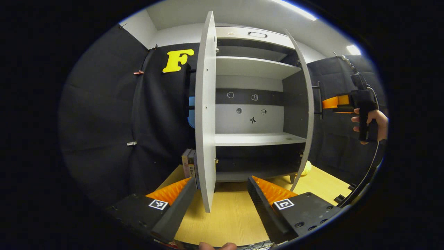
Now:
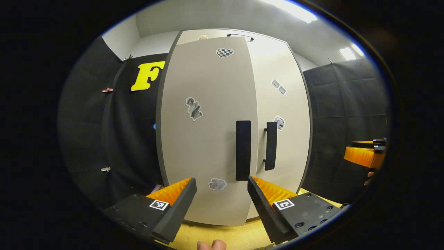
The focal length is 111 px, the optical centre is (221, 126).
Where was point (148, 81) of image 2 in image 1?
[179, 65]
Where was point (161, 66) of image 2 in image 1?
[190, 53]
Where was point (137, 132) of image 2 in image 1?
[169, 107]
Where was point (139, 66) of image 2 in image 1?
[168, 53]
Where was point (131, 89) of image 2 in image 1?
[163, 71]
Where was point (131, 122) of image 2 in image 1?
[164, 99]
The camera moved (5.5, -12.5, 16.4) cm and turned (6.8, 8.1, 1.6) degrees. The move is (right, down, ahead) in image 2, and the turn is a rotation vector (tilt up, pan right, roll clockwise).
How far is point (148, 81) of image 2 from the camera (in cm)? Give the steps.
In image 1: (179, 65)
Lens distortion: too large to triangulate
Depth ~ 70.0 cm
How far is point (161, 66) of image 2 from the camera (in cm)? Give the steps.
In image 1: (190, 53)
Lens distortion: too large to triangulate
Depth ~ 74.2 cm
